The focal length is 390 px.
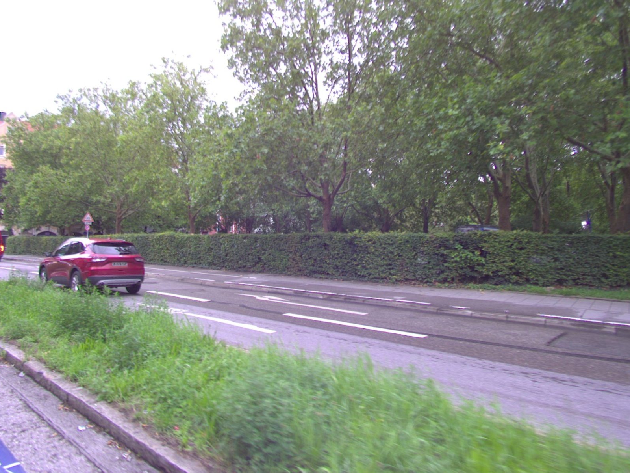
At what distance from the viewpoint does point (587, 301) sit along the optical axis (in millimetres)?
10520

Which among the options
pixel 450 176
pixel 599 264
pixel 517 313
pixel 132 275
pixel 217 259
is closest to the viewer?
pixel 517 313

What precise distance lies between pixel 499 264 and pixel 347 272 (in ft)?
17.5

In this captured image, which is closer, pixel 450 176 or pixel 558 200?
pixel 450 176

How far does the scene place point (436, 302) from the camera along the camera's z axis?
34.6 feet

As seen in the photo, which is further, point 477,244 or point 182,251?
point 182,251

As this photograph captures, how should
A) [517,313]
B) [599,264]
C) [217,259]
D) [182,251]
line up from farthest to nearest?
1. [182,251]
2. [217,259]
3. [599,264]
4. [517,313]

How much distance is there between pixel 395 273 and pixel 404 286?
579 millimetres

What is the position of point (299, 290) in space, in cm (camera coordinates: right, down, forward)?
(-53, 174, 1303)

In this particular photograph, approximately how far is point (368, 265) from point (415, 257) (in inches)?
70.3

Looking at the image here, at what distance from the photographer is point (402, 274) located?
1426 cm

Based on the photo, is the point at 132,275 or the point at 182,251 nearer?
the point at 132,275

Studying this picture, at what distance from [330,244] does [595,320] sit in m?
9.16

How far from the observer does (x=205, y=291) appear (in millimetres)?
13313

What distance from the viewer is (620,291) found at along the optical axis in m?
11.7

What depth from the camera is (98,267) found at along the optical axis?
9.79 meters

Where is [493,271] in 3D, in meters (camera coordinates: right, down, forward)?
(5.61, 1.07, 12.78)

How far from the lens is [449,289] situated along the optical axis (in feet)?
43.0

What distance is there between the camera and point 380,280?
48.0 feet

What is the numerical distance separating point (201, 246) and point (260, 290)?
906cm

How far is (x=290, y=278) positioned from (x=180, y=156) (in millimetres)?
16917

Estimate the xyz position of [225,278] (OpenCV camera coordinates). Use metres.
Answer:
(-3.85, 1.76, 16.55)

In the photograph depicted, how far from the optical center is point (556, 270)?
12.2 metres
